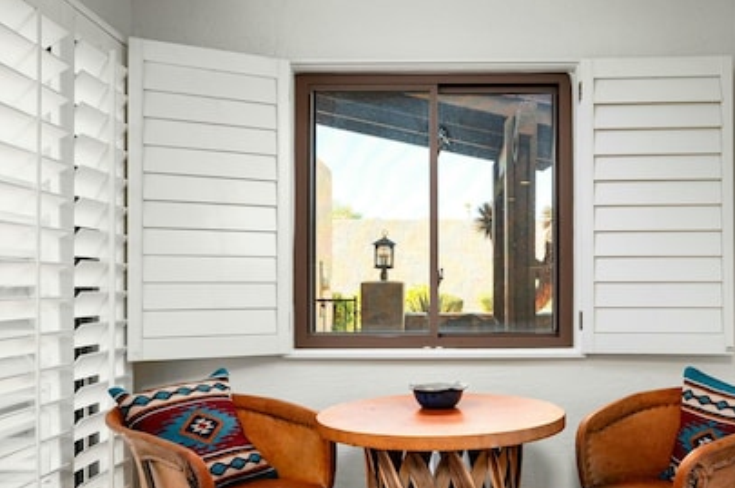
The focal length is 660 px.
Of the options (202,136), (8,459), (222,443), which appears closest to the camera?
(8,459)

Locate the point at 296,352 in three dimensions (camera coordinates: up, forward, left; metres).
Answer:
(-0.48, 2.91, 0.30)

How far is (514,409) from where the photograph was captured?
2173 mm

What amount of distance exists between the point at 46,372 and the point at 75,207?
1.89 feet

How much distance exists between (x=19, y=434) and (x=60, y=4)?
4.63 feet

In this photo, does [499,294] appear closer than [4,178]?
No

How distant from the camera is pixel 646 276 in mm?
2692

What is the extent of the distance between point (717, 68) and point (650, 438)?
61.4 inches

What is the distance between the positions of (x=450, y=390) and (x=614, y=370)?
100 cm

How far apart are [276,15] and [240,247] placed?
1046mm

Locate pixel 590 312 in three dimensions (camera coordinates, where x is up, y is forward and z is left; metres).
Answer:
(-0.29, 2.72, -0.95)

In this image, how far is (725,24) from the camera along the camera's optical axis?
9.34 feet

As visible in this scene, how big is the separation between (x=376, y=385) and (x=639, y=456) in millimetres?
1135

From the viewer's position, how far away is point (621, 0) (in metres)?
2.89

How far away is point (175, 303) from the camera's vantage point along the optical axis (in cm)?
275

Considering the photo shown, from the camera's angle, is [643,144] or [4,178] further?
[643,144]

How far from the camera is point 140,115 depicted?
109 inches

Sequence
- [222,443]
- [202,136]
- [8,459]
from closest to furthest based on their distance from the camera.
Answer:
[8,459], [222,443], [202,136]

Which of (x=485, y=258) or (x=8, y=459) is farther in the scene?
(x=485, y=258)

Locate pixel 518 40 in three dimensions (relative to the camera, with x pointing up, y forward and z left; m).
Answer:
(0.89, 2.92, -0.67)

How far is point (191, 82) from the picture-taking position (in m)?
2.84

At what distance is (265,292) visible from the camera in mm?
2857

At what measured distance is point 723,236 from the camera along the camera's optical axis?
8.67 feet
